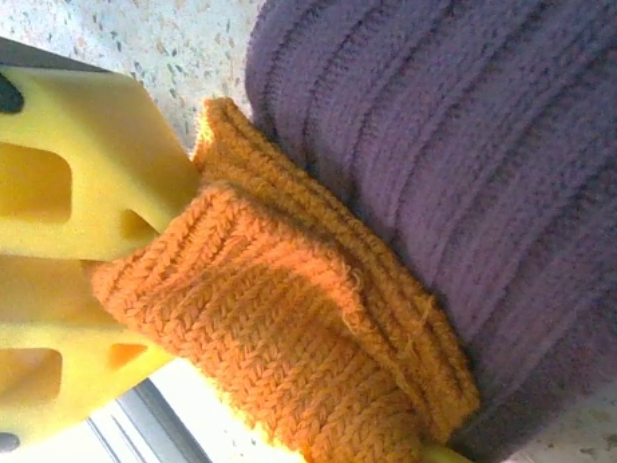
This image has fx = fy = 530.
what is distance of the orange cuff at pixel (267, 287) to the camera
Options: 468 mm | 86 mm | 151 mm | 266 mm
86 mm

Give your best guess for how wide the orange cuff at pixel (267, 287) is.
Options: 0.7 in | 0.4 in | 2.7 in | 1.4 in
1.4 in

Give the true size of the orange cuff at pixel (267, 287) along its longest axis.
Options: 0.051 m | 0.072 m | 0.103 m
0.051 m

